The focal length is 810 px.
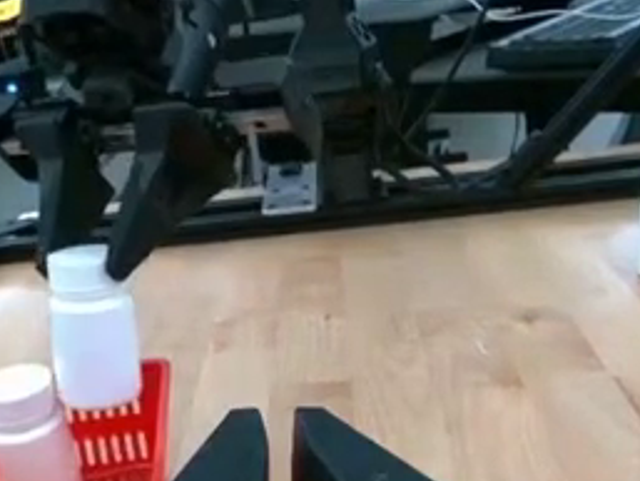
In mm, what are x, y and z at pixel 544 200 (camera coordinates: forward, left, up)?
(740, -190, 33)

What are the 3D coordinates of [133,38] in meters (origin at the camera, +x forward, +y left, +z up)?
(0.361, 0.085, 0.091)

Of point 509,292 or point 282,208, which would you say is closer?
point 509,292

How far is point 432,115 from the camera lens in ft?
3.69

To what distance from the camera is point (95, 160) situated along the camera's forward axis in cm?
39.9

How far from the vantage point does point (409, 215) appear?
74.5 centimetres

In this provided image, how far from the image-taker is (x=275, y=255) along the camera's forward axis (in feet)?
2.28

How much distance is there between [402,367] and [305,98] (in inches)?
7.40

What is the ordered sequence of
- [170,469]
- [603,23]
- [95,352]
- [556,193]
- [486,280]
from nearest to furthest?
[95,352], [170,469], [486,280], [556,193], [603,23]

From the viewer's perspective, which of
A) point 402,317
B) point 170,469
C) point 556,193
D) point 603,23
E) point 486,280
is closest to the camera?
point 170,469

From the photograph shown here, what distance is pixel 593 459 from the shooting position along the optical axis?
1.274 ft

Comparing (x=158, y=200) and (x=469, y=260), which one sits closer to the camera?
(x=158, y=200)

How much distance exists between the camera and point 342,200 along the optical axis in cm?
75.1

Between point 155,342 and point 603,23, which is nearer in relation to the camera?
point 155,342

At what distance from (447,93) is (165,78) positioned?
76.6cm

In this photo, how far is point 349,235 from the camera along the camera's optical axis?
72.3cm

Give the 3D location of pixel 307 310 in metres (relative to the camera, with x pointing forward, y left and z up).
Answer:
(0.580, 0.011, -0.050)

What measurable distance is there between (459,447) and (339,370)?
0.11m

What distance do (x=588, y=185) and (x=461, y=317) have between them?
255 mm

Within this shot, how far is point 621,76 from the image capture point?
706 mm

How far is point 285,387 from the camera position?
0.48m

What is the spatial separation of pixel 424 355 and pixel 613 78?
0.34 meters

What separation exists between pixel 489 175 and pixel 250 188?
229 mm
